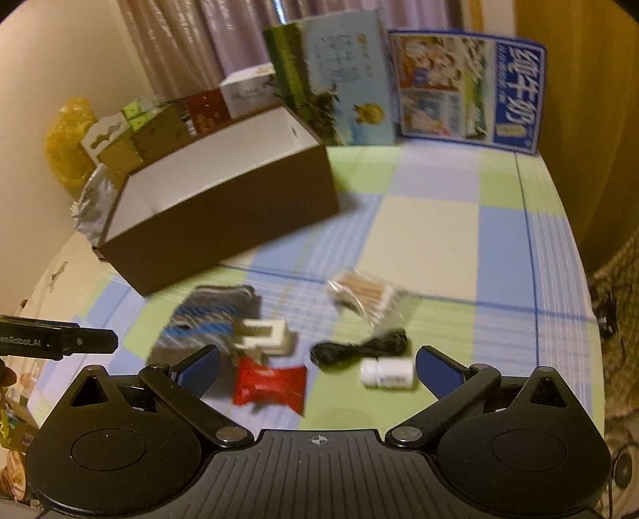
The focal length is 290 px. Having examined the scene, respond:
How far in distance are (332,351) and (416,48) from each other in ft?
1.635

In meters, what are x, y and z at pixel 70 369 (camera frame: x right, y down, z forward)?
(-0.414, 0.156, 0.350)

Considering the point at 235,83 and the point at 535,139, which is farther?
the point at 235,83

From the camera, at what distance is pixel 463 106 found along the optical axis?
17.02 inches

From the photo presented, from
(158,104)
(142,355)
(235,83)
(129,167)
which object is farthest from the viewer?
(158,104)

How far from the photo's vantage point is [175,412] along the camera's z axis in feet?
0.214

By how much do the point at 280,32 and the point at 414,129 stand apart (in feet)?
1.026

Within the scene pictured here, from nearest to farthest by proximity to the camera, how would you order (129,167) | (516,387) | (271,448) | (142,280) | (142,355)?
1. (271,448)
2. (516,387)
3. (142,355)
4. (142,280)
5. (129,167)

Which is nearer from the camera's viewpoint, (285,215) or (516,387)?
(516,387)

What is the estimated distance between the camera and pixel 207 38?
113.3 centimetres

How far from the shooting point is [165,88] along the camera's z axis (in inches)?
58.71

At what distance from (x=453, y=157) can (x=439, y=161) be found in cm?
3.4

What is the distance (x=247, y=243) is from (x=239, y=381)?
211 millimetres

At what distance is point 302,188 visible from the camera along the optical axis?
38.3 centimetres

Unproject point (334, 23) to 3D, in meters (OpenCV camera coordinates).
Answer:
(0.026, -0.409, 0.354)

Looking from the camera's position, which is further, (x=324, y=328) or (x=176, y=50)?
(x=176, y=50)

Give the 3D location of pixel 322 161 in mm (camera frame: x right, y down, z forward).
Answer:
(4, -146, 361)

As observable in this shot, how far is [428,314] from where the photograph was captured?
0.302 metres

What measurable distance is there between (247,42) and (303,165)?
1.395 meters

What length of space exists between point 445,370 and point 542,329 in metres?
0.245

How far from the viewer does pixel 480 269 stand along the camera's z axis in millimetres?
319

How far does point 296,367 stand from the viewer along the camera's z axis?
0.929 ft

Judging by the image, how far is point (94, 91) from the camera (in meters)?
1.158
